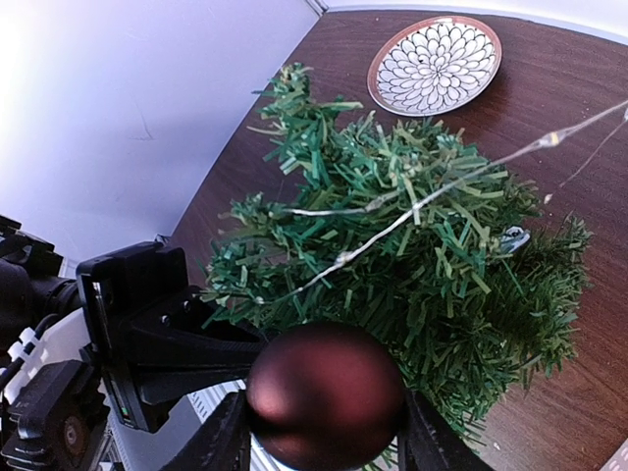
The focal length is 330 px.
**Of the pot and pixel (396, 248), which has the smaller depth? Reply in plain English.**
I can't tell, because I don't see any pot.

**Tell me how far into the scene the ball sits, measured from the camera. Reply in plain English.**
The camera is 8.0 cm from the ball.

